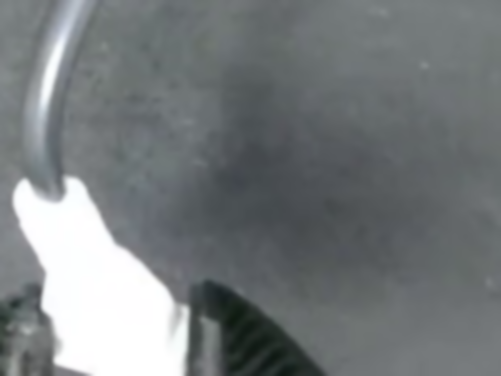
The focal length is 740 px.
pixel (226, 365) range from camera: 4.3in.
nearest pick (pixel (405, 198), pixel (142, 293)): Pixel (142, 293).
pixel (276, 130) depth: 5.3in.
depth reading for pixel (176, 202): 5.7in.
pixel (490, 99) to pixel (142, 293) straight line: 2.6in.
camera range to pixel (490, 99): 5.2in.
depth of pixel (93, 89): 5.1in.
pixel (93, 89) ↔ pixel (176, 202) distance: 1.1in.
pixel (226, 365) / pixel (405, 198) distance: 2.1in.
